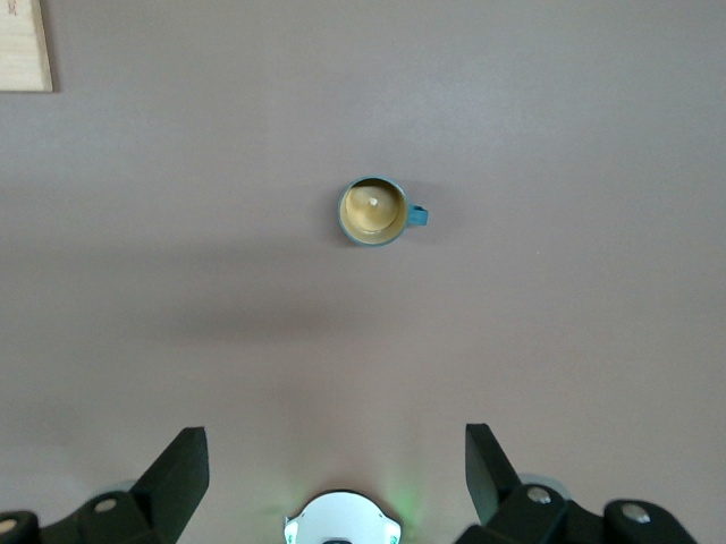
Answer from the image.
[INFO] measured depth of the cup at (x=376, y=211): 58.7 centimeters
[INFO] estimated 3D distance, the spot at pixel (x=36, y=291) to the cup at (x=376, y=211): 50.4 centimeters
[INFO] distance from the spot at pixel (x=469, y=150) to the spot at pixel (x=115, y=59): 46.8 centimeters
[INFO] distance the spot at pixel (x=683, y=458) to the spot at pixel (x=465, y=94): 64.6 centimeters
